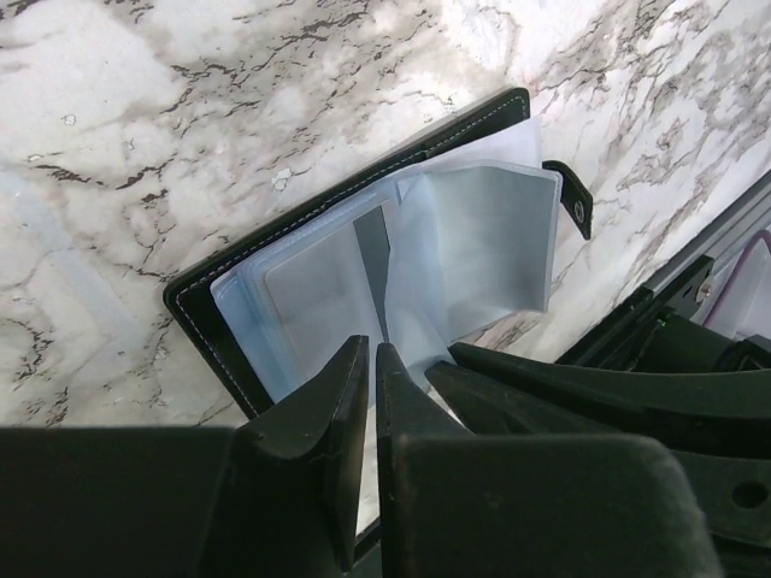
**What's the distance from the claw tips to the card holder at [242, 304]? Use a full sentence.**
The gap between the jaw tips and the card holder at [242, 304] is about 4.5 cm.

